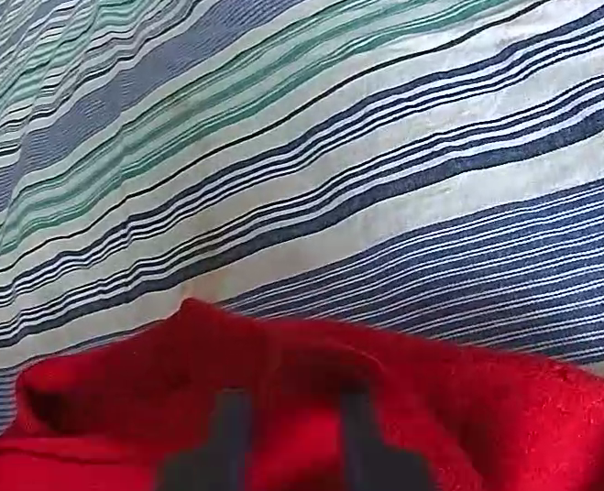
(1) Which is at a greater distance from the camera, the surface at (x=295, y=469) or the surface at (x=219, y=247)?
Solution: the surface at (x=219, y=247)
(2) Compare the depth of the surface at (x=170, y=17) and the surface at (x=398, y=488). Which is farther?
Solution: the surface at (x=170, y=17)
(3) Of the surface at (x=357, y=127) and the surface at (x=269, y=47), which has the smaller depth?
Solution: the surface at (x=357, y=127)
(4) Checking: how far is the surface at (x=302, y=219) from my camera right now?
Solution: around 22.2 centimeters
